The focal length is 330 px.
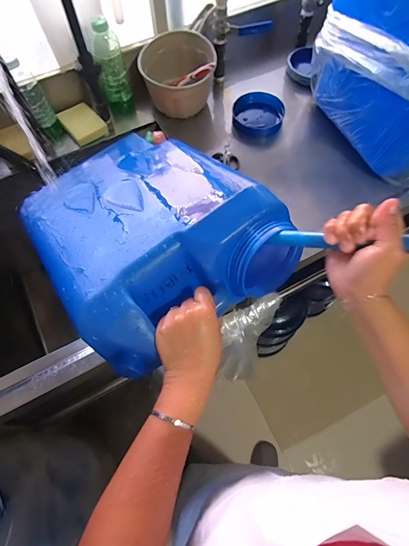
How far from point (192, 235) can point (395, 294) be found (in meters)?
1.62

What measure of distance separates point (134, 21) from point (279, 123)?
420 millimetres

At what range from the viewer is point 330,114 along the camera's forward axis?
2.452 feet

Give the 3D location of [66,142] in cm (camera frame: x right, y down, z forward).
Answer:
(-33.3, -31.6, 79.5)

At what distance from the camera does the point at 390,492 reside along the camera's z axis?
10.62 inches

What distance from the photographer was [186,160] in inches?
20.79

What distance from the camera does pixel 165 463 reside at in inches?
13.27

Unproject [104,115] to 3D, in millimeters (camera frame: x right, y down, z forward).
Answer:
(-233, -367, 765)

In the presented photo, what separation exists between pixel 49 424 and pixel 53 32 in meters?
0.92

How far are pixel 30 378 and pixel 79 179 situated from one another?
0.34 m

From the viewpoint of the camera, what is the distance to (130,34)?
0.79 metres

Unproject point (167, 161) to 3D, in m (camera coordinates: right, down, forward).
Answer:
(-0.061, -0.183, 0.539)

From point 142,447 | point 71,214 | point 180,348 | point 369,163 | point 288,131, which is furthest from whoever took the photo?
point 288,131

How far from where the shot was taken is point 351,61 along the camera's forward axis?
1.981 feet

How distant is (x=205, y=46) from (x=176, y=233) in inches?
22.02

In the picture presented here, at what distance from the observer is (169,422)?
0.35 metres

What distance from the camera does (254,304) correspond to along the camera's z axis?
886 millimetres

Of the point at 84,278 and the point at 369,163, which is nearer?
the point at 84,278

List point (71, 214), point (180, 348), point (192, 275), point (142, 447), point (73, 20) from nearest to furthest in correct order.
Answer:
point (142, 447) → point (180, 348) → point (192, 275) → point (71, 214) → point (73, 20)

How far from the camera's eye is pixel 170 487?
13.22 inches

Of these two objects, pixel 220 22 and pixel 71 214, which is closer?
pixel 71 214

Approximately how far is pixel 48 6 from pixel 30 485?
96.3 centimetres

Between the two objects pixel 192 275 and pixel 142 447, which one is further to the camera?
pixel 192 275
